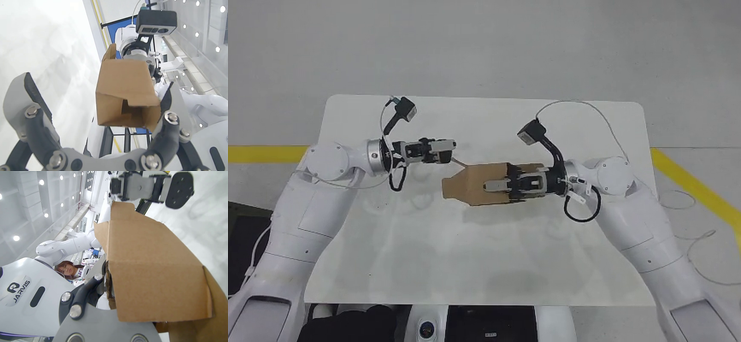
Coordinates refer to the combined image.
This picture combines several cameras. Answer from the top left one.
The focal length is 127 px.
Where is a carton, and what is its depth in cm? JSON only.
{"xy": [125, 93], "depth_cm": 16.3}
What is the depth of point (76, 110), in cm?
42.3
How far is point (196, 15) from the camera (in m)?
4.681
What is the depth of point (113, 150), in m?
2.406
